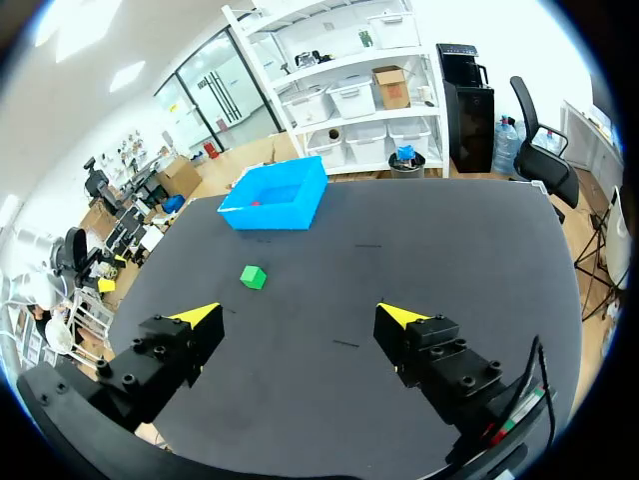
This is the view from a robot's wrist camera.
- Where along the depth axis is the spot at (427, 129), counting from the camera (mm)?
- 1164 mm
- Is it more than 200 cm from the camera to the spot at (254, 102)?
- Yes
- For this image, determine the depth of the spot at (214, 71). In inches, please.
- 106 in
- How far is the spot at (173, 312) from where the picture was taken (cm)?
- 40 cm
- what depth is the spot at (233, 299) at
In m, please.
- 0.37 m
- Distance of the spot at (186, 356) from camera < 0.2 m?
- Yes
